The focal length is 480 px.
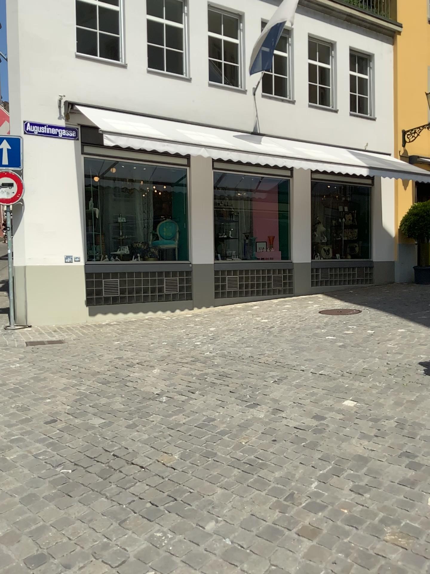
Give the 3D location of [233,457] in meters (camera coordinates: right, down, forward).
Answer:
(0.10, 1.06, 2.94)

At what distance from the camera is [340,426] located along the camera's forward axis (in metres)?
3.40

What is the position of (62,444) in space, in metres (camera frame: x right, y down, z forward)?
(-1.02, 1.06, 3.18)

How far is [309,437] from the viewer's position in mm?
3219

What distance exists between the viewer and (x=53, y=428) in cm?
345

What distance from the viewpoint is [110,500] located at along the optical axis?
247 cm

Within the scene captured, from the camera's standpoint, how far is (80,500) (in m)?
2.47

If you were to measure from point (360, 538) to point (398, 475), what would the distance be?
0.68 meters

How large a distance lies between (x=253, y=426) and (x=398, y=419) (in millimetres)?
1092

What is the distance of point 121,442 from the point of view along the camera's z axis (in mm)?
3195

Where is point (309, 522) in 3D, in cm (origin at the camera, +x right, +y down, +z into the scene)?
(44, 112, 226)

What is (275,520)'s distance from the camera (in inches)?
89.7

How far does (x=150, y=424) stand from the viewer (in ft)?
11.5

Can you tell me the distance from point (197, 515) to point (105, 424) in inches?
55.3

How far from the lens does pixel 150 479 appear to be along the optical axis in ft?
8.76
